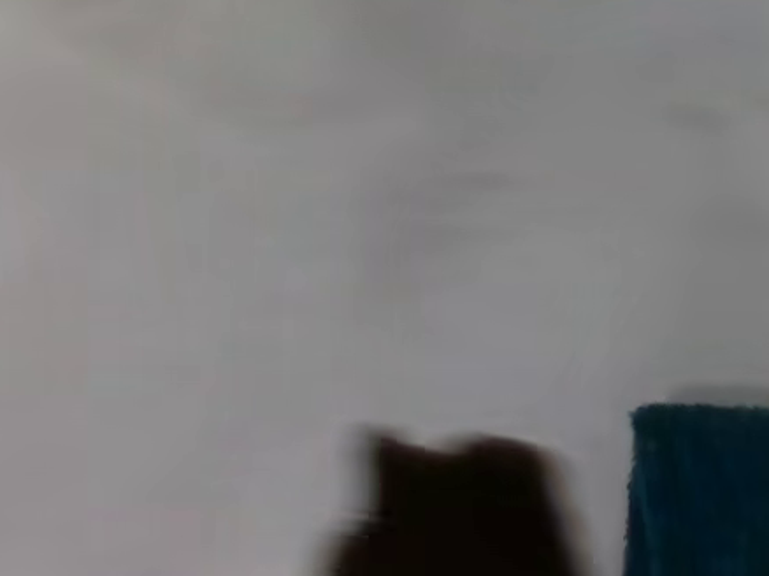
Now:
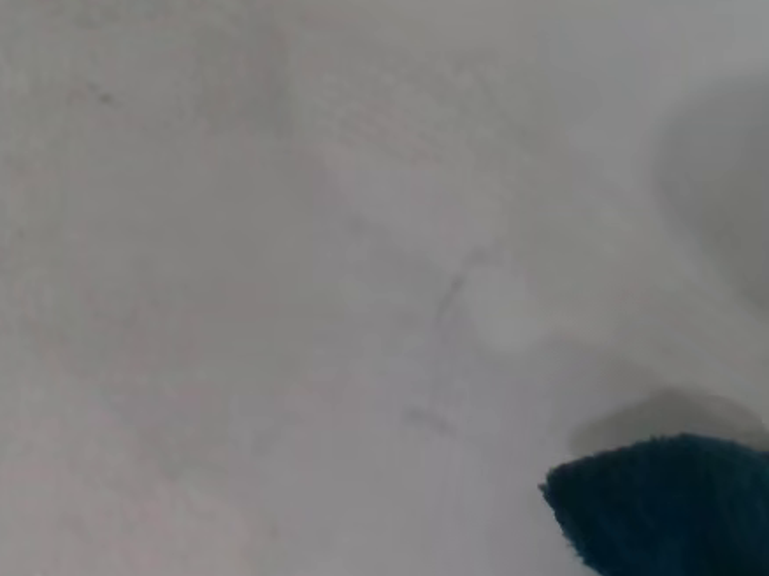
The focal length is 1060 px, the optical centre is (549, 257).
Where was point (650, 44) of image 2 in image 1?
out of view
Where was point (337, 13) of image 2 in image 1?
out of view
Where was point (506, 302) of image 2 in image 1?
out of view
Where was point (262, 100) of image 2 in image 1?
out of view
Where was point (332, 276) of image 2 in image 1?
out of view
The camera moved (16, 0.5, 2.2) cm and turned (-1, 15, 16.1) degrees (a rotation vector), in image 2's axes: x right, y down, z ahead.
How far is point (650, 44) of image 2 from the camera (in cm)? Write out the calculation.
Same point in image 1: out of view, so can't triangulate
Estimated depth ≈ 23.7 cm
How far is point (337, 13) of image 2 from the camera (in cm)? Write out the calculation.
Same point in image 1: out of view, so can't triangulate
Estimated depth ≈ 22.4 cm
